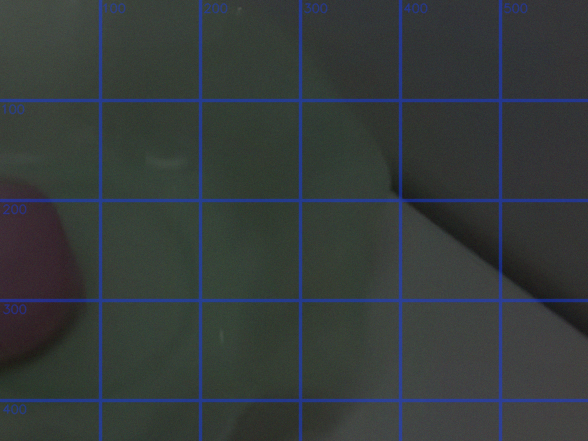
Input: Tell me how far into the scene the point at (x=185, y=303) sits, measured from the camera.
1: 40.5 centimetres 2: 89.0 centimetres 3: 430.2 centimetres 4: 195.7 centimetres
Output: 1
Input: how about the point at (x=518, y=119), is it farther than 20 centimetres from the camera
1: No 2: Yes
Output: 2
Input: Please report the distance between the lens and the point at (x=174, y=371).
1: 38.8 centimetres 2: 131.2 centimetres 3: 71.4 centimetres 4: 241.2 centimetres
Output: 1
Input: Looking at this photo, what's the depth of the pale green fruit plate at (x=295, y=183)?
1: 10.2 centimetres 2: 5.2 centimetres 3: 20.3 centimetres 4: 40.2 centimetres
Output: 4
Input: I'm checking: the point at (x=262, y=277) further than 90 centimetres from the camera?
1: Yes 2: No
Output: 2
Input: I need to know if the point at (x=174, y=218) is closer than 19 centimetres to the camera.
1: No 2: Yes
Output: 1
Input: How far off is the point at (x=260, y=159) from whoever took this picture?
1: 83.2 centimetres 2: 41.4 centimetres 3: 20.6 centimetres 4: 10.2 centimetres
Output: 2
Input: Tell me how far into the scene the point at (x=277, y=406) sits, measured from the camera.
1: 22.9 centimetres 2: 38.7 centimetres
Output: 2
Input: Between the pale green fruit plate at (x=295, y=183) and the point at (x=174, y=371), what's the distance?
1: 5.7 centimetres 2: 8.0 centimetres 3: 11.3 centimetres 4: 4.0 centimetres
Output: 2
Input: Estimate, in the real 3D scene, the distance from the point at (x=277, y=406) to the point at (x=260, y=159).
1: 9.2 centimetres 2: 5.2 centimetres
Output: 1
